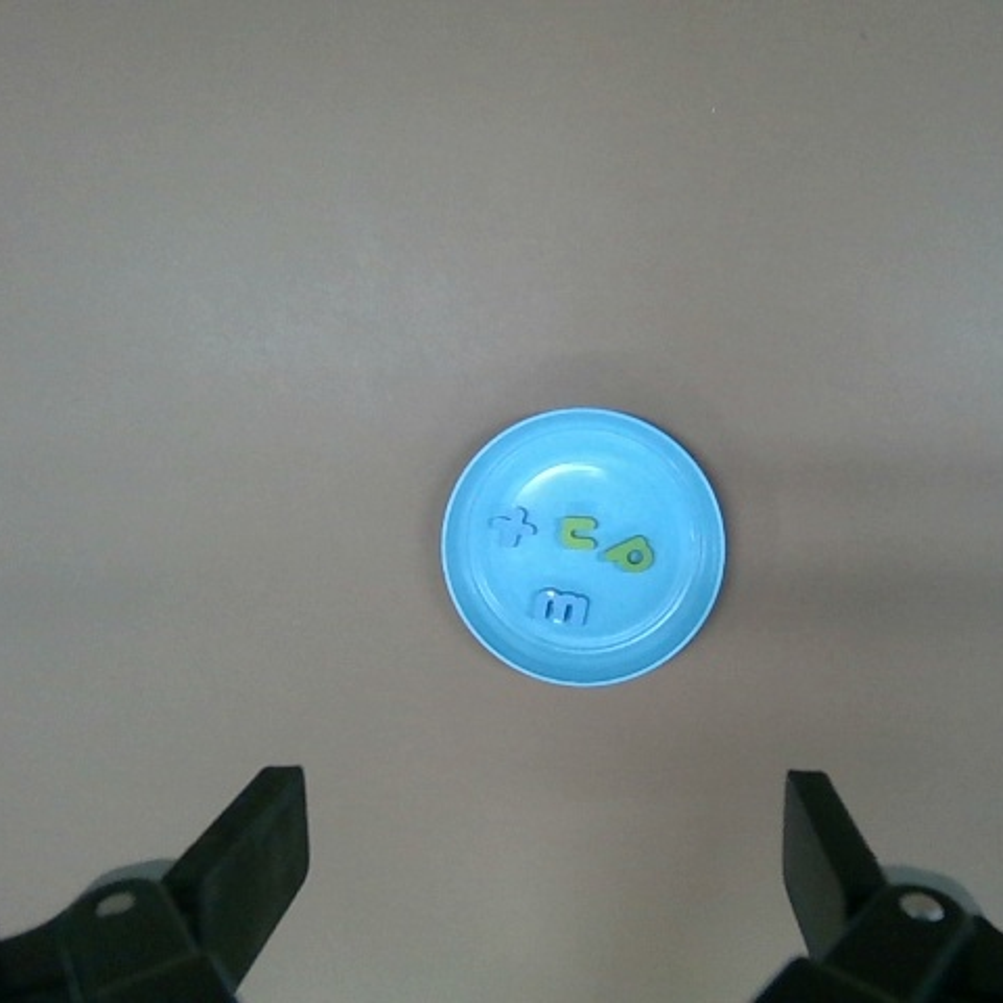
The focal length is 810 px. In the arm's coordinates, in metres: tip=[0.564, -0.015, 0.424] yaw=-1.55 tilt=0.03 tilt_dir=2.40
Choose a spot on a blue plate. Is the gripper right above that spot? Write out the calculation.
Blue plate: at (581, 533)
Going straight down, the gripper lands at: (596, 529)
Offset right in the image ~ -0.011 m
Offset up in the image ~ -0.004 m
Image right, in the arm's axes = (cos(yaw), sin(yaw)) = (cos(-1.55), sin(-1.55)) = (0.021, -1.000)
Image up, in the arm's axes = (-sin(yaw), cos(yaw)) = (1.000, 0.021)
Move = offset right * image right + offset up * image up = -0.011 * (0.021, -1.000) + (-0.004) * (1.000, 0.021) = (-0.004, 0.011) m
Goal = tip + move = (0.564, -0.015) + (-0.004, 0.011) = (0.560, -0.004) m
Length of the move = sqrt((-0.004)**2 + 0.011**2) = 0.012 m
Lined up (within 0.02 m)? 0.012 < 0.02, so yes
